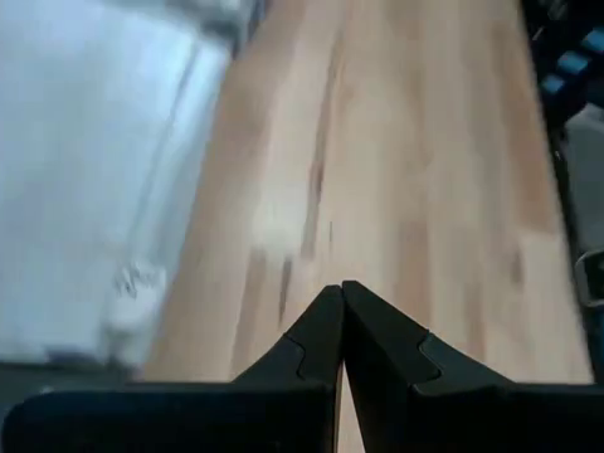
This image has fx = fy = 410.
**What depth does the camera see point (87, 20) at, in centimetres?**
30.8

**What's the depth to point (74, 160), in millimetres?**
248

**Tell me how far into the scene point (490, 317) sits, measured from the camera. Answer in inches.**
12.3

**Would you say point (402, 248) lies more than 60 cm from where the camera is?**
No.

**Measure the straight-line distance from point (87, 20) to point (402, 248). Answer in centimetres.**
29.5

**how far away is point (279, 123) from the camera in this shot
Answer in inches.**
13.3

